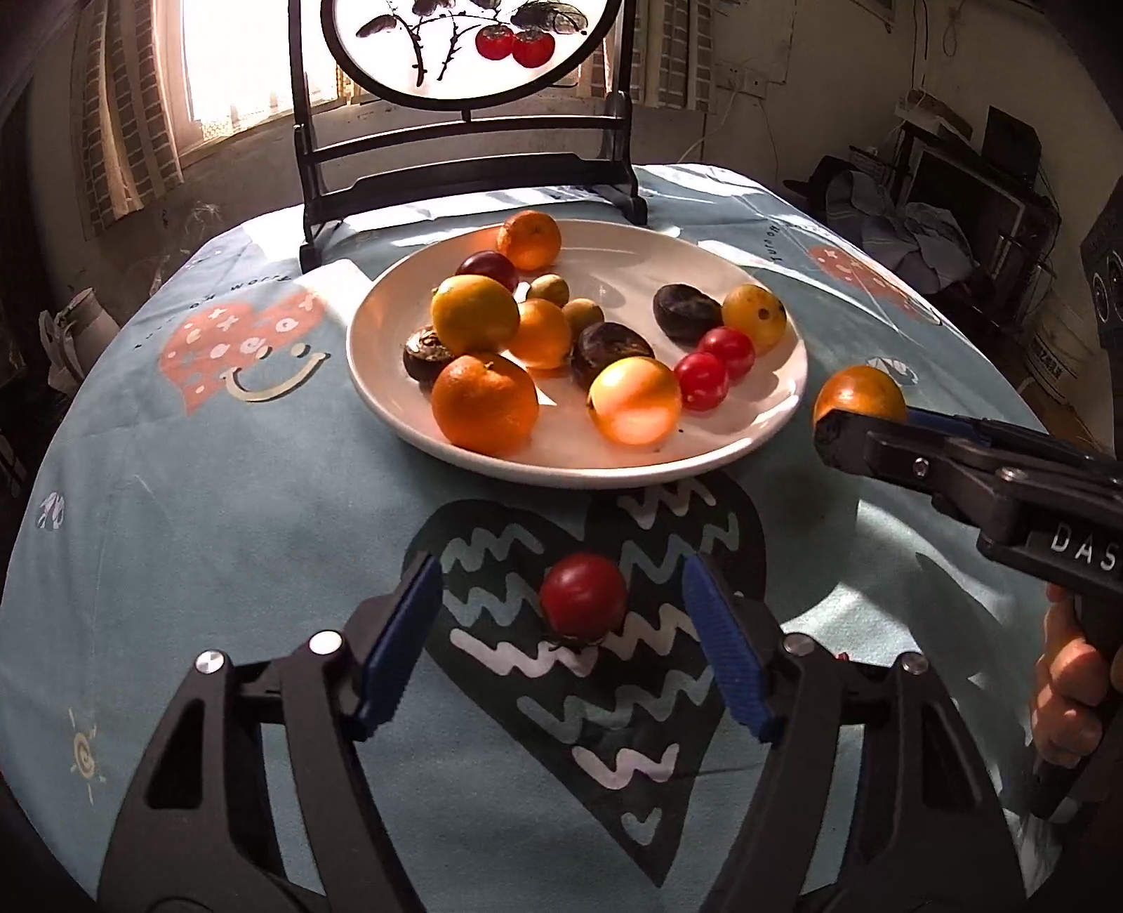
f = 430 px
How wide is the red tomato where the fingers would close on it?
2.8 cm
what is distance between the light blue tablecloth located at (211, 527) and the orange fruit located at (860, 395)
27.2 cm
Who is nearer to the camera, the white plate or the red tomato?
the red tomato
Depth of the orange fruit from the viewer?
11.2 cm
